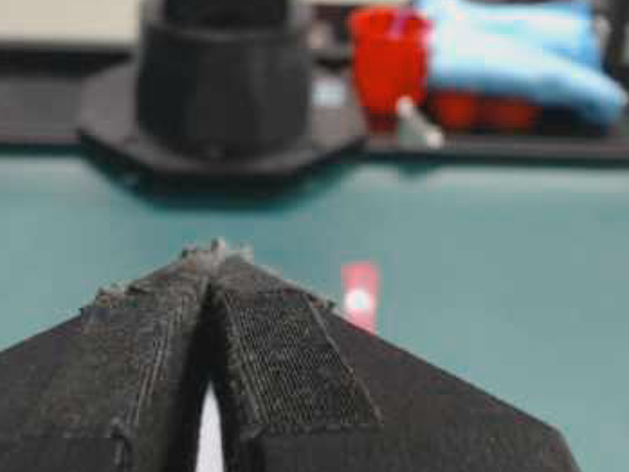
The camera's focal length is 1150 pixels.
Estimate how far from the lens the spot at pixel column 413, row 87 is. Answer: 86.7 centimeters
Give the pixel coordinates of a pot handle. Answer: Not visible
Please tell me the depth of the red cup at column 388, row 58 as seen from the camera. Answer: 85.3 centimeters
